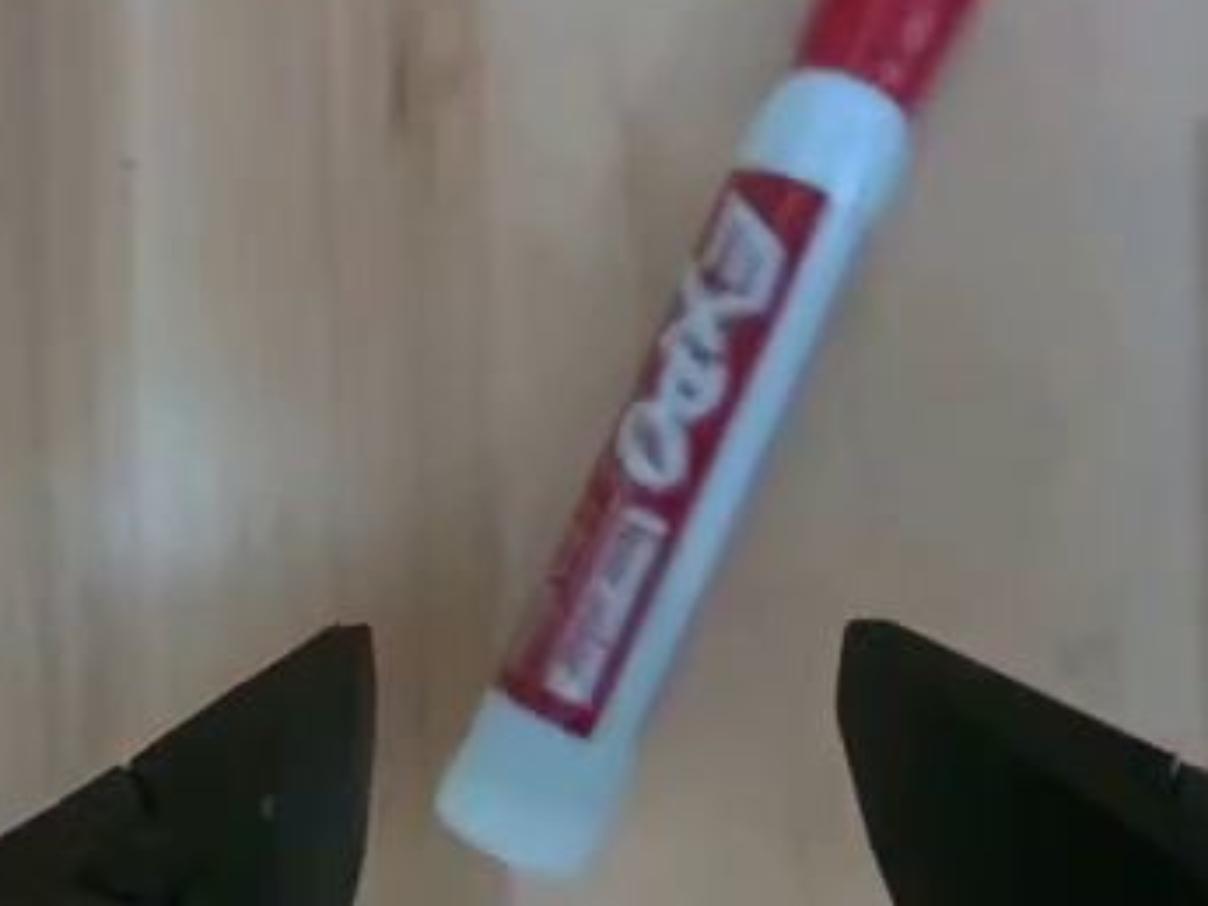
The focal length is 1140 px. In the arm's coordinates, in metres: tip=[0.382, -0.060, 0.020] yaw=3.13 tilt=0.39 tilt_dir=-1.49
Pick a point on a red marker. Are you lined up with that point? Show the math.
Red marker: pixel (544, 767)
Where the gripper would land: (612, 659)
Offset right in the picture ≈ -0.008 m
Offset up in the picture ≈ -0.012 m
Picture right, in the arm's axes = (cos(yaw), sin(yaw)) = (cos(3.13), sin(3.13)) = (-1.000, 0.012)
Picture up, in the arm's axes = (-sin(yaw), cos(yaw)) = (-0.012, -1.000)
Move = offset right × picture right + offset up × picture up = -0.008 × (-1.000, 0.012) + (-0.012) × (-0.012, -1.000) = (0.008, 0.012) m
New position = tip + move = (0.382, -0.060) + (0.008, 0.012) = (0.390, -0.048) m
Distance to move = √(0.008² + 0.012²) = 0.014 m
Lined up (within 0.02 m)? 0.014 < 0.02, so yes
